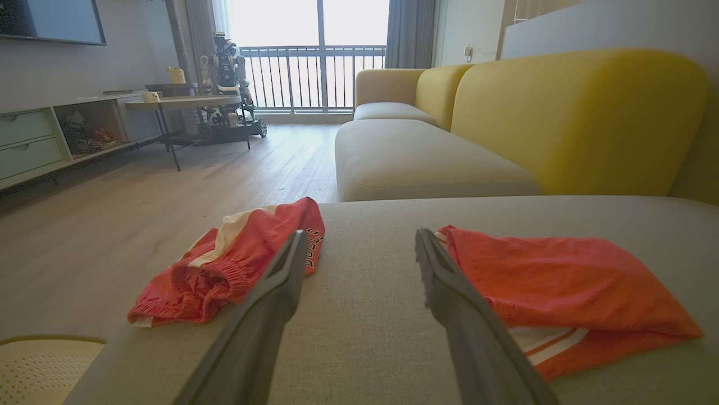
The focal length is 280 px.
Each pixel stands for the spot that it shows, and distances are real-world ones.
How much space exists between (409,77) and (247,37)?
97.07 inches

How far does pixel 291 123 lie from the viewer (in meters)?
3.91

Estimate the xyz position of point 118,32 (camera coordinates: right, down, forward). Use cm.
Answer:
(-215.5, -162.5, 231.9)

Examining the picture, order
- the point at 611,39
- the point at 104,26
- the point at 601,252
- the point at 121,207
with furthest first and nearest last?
the point at 104,26 > the point at 121,207 > the point at 611,39 > the point at 601,252

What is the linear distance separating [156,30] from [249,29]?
4.080ft

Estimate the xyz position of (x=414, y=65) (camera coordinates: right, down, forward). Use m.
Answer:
(0.711, -1.942, 3.549)

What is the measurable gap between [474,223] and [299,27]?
13.789 feet

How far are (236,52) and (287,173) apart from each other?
196.1 cm

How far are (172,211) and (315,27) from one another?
336.8 centimetres

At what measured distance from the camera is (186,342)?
25.7cm

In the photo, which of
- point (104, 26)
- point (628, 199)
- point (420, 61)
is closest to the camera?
point (628, 199)

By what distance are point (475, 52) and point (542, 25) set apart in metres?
0.86

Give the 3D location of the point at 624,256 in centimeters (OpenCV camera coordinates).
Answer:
(28.9, 4.6, 28.7)

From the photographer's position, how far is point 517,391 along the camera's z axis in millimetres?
52

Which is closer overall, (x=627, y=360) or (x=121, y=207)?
(x=627, y=360)

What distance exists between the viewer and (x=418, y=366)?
0.23 meters

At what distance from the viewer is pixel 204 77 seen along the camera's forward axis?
2.68 m

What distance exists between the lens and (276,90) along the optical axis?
13.010 feet

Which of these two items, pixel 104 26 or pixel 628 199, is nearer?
pixel 628 199

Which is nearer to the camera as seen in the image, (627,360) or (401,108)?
(627,360)

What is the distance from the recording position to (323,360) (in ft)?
0.78

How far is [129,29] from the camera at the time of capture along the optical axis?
7.989 ft

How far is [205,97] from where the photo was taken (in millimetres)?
2263
